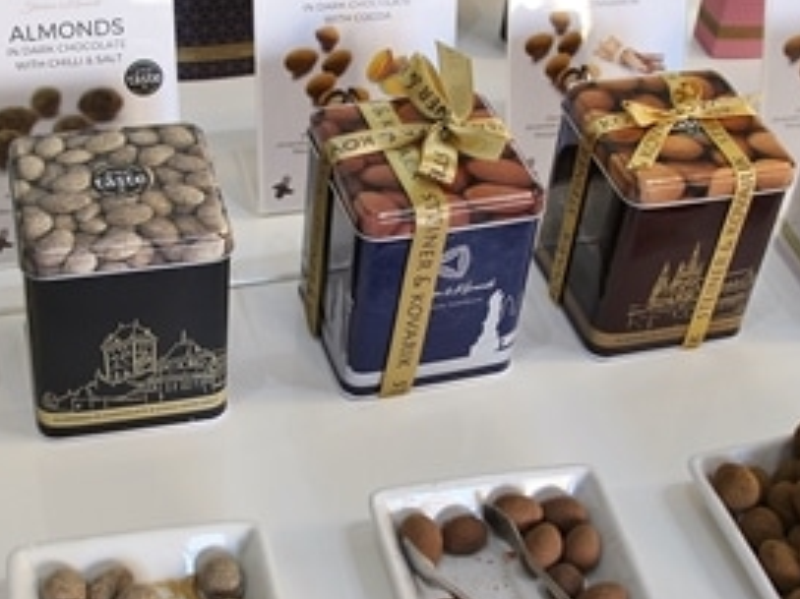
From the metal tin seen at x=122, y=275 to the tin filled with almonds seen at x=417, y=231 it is 4.5 inches.
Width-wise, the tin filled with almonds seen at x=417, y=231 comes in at 3.5 inches.
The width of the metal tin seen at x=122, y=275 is 3.0 inches.
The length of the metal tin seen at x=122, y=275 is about 4.4 inches.
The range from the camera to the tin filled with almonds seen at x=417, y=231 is 33.6 inches.
